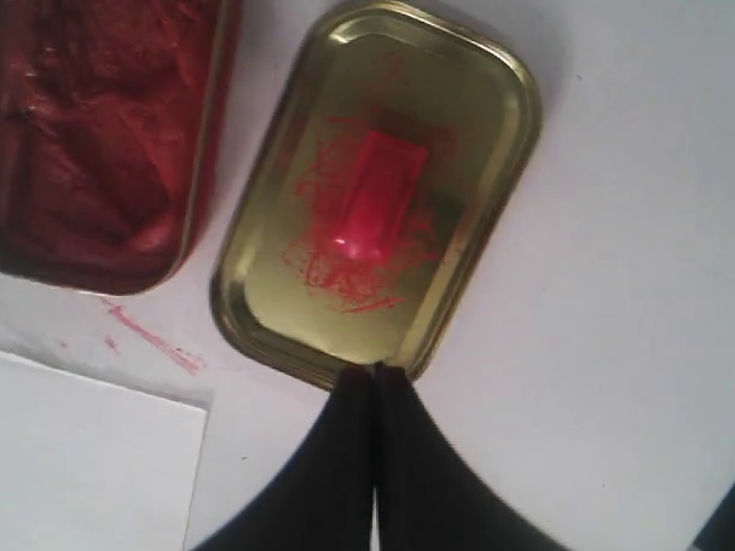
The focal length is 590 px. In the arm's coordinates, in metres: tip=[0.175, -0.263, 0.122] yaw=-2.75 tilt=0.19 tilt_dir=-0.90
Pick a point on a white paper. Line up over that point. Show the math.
White paper: at (88, 473)
Going straight down, the gripper lands at: (383, 289)
Gap right in the image ≈ -0.117 m
Gap up in the image ≈ -0.077 m
Image right, in the arm's axes = (cos(yaw), sin(yaw)) = (cos(-2.75), sin(-2.75)) = (-0.924, -0.382)
Image up, in the arm's axes = (-sin(yaw), cos(yaw)) = (0.382, -0.924)
Move = gap right × image right + gap up × image up = -0.117 × (-0.924, -0.382) + (-0.077) × (0.382, -0.924) = (0.079, 0.116) m
New position = tip + move = (0.175, -0.263) + (0.079, 0.116) = (0.254, -0.147) m
Length of the move = √(0.079² + 0.116²) = 0.140 m
Lined up to begin with (within 0.02 m)? 0.140 ≥ 0.02, so no
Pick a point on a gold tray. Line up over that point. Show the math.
Gold tray: at (388, 73)
Going straight down, the gripper lands at: (383, 289)
Gap right in the image ≈ 0.000 m
Gap up in the image ≈ 0.077 m
Image right, in the arm's axes = (cos(yaw), sin(yaw)) = (cos(-2.75), sin(-2.75)) = (-0.924, -0.382)
Image up, in the arm's axes = (-sin(yaw), cos(yaw)) = (0.382, -0.924)
Move = gap right × image right + gap up × image up = 0.000 × (-0.924, -0.382) + 0.077 × (0.382, -0.924) = (0.029, -0.071) m
New position = tip + move = (0.175, -0.263) + (0.029, -0.071) = (0.204, -0.334) m
Length of the move = √(0.029² + (-0.071)²) = 0.077 m
Lined up to begin with (within 0.02 m)? 0.077 ≥ 0.02, so no
